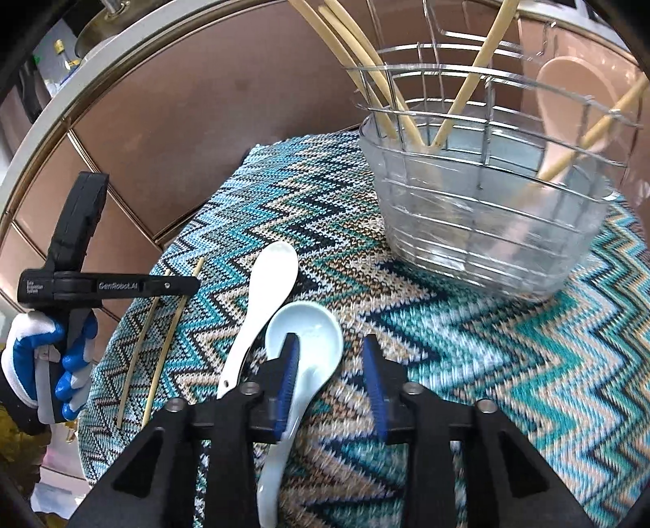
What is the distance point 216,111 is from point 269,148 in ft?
0.384

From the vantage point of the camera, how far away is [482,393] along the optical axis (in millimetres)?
110

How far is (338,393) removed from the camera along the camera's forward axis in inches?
5.37

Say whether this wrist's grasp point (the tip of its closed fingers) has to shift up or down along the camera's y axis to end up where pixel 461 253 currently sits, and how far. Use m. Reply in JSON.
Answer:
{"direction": "up", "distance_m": 0.050}

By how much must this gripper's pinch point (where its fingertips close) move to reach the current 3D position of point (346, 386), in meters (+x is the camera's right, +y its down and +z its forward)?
(0.008, 0.028, 0.009)

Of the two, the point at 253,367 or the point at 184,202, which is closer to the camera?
the point at 253,367

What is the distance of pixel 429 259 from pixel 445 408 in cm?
10.1

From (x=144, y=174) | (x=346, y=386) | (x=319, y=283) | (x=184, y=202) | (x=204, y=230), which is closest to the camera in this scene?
(x=346, y=386)

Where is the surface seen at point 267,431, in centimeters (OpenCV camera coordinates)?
(-2.0, 4.8, 6.6)

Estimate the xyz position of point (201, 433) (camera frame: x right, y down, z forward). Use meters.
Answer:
(-0.044, 0.053, 0.065)

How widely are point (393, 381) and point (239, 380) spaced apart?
0.375 feet

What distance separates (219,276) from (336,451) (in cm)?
18.3

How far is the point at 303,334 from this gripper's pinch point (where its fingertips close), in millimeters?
28

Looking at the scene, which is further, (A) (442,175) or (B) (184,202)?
(B) (184,202)

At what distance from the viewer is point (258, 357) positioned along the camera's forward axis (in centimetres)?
16.3

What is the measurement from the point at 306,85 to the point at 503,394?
1.593 feet

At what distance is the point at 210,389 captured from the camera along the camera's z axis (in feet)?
0.516

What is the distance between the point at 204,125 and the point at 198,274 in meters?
0.271

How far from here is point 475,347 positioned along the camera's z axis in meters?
0.127

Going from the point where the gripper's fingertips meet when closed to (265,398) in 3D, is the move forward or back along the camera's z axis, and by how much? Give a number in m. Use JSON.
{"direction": "back", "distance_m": 0.052}

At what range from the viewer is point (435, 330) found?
141 mm

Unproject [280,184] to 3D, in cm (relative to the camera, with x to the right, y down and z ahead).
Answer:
(-6.1, -11.2, 28.6)

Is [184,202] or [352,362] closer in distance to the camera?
[352,362]

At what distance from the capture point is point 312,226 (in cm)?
22.4

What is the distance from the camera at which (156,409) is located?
156 millimetres

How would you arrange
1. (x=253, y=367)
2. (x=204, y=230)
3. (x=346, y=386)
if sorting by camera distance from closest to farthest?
1. (x=346, y=386)
2. (x=253, y=367)
3. (x=204, y=230)

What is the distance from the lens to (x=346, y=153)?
11.30 inches
